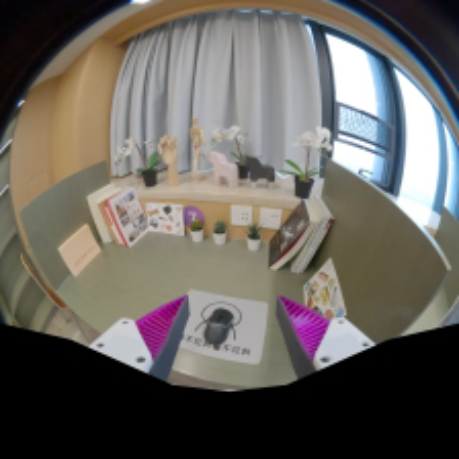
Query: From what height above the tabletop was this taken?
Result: 0.457 m
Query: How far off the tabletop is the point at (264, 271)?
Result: 0.000 m
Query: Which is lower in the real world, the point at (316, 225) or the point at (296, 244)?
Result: the point at (296, 244)
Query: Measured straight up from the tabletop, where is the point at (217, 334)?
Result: 0.035 m
